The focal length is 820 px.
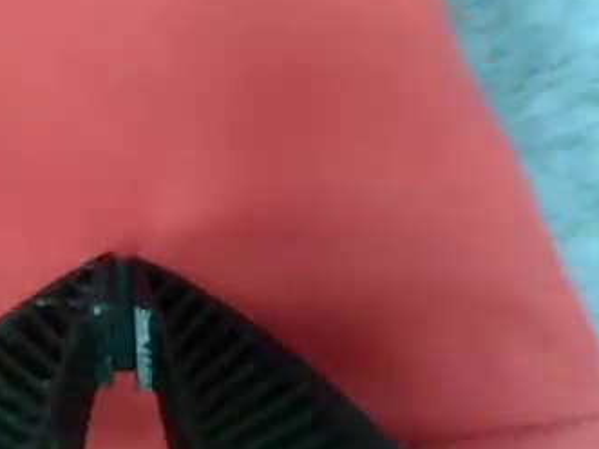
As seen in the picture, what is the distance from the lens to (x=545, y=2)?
0.359 feet

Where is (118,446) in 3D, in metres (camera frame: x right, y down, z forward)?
(-0.034, 0.042, 0.154)

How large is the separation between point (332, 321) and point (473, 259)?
0.080 ft

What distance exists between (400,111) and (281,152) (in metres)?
0.018

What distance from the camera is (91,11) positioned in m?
0.111

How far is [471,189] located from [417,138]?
1.2cm

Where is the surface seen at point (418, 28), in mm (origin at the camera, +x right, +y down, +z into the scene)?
(16, -26, 112)

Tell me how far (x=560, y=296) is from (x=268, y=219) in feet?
0.162

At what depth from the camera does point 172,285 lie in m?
0.123

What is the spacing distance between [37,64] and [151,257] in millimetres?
38

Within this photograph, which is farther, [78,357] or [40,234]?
[40,234]

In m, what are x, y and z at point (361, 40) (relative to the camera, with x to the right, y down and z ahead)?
(0.008, -0.025, 0.113)

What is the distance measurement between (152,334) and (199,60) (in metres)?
0.040

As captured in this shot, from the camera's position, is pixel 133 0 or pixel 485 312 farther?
pixel 485 312

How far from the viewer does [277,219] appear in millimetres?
129

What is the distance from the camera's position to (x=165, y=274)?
126 mm

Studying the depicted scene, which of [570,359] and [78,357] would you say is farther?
[570,359]

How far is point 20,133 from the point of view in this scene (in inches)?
4.90

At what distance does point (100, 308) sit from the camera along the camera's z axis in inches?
4.60

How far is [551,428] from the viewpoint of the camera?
0.504 ft

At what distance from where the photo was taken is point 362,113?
12.0 cm
